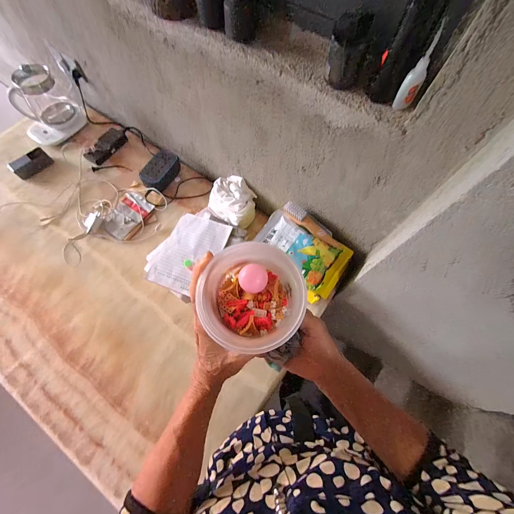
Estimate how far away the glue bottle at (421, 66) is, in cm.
40.1
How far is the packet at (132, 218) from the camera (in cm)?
89.2
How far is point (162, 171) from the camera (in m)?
0.895
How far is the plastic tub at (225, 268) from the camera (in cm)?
25.4
